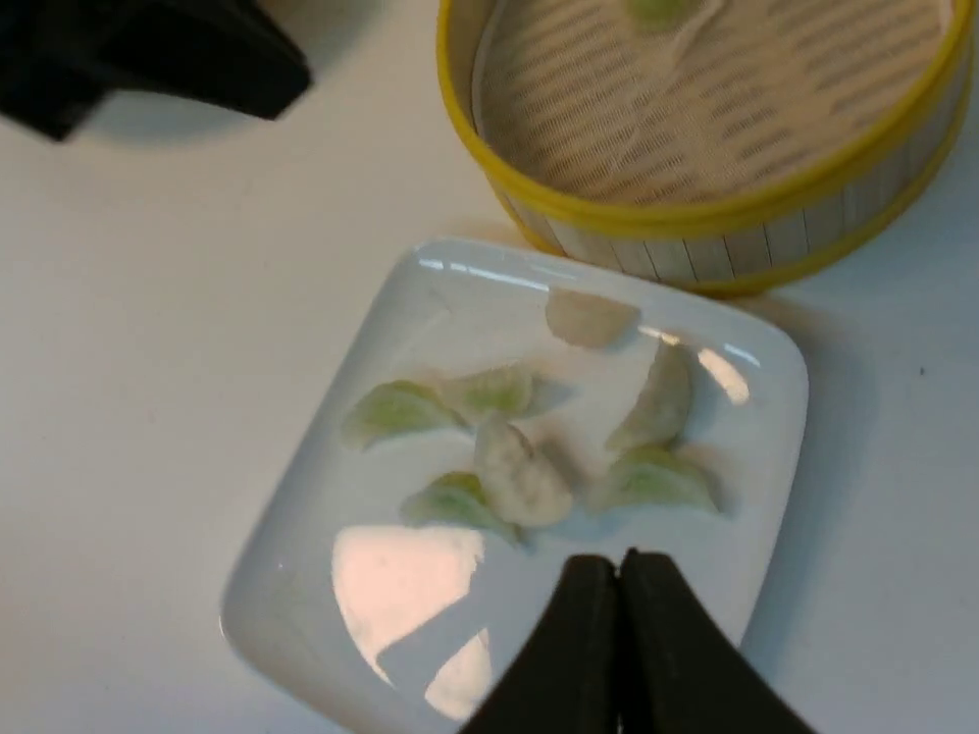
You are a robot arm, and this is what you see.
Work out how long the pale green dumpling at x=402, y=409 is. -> approximately 5.0 centimeters
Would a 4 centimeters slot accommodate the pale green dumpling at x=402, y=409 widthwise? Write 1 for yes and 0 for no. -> 1
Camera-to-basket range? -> approximately 40.4 centimeters
